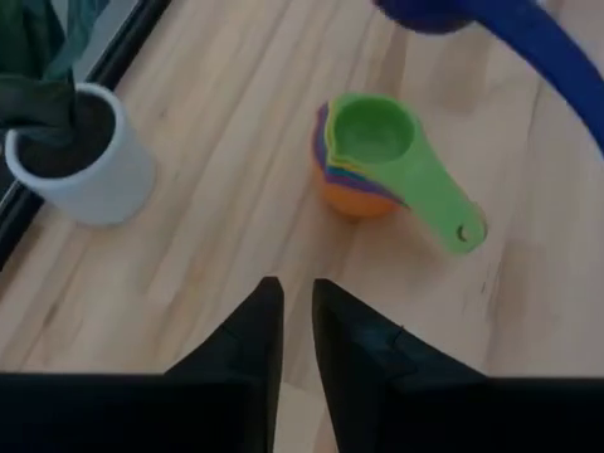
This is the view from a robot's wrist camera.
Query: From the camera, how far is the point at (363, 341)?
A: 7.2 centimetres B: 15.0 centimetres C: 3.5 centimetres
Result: A
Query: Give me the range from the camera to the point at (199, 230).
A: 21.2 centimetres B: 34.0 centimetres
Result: B
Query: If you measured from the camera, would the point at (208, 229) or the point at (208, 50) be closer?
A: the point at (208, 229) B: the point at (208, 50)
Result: A
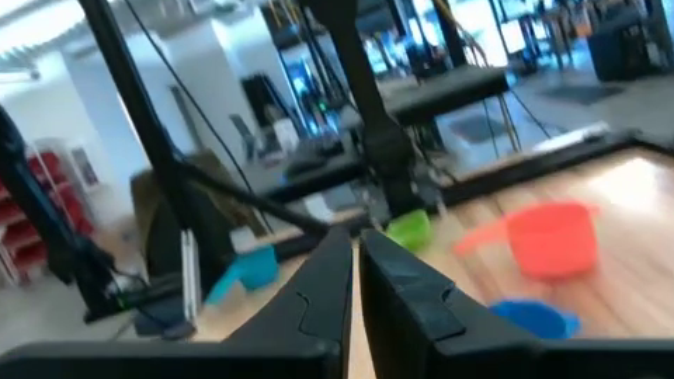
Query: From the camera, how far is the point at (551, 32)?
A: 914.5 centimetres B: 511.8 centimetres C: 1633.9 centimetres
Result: B
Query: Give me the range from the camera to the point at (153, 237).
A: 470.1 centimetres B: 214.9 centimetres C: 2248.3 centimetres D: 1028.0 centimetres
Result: B
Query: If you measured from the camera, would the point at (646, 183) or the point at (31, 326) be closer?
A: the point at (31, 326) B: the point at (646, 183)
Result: B
